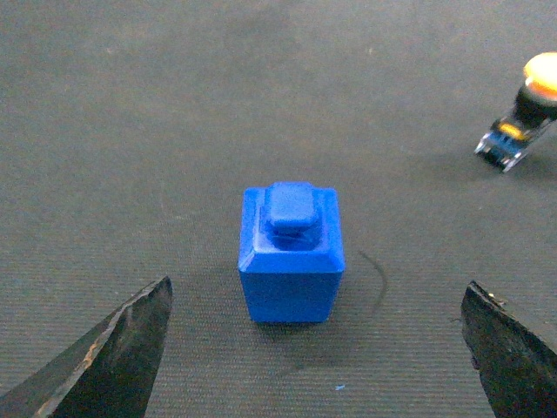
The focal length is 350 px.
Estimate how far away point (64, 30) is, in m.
0.404
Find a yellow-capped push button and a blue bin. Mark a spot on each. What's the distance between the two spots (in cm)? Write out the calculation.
Yellow-capped push button: pixel (540, 70), depth ≈ 22.6 cm
Blue bin: pixel (291, 259), depth ≈ 14.6 cm
Offset across the image ≈ 19.7 cm
Depth offset = 22.6 - 14.6 = 8.0 cm
Straight-line distance = sqrt(offset across the image^2 + depth offset^2) = sqrt(19.7^2 + 8.0^2) = 21.3 cm
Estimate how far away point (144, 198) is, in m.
0.256
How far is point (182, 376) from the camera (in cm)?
18.6
